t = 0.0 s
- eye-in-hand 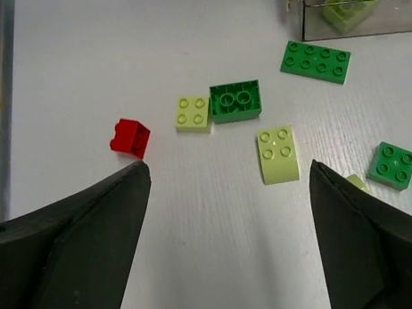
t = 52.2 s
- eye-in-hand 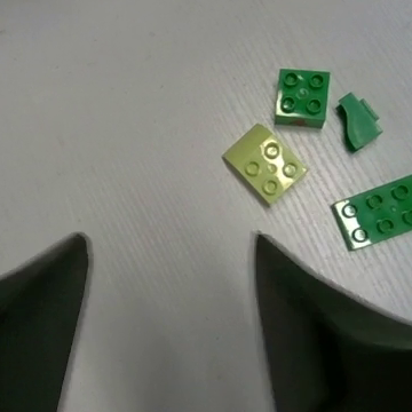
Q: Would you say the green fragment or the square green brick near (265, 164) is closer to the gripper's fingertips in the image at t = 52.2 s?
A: square green brick
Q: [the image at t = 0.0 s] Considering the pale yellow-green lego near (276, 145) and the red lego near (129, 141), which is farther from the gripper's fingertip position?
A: red lego
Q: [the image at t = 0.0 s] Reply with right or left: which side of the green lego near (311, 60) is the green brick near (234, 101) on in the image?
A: left
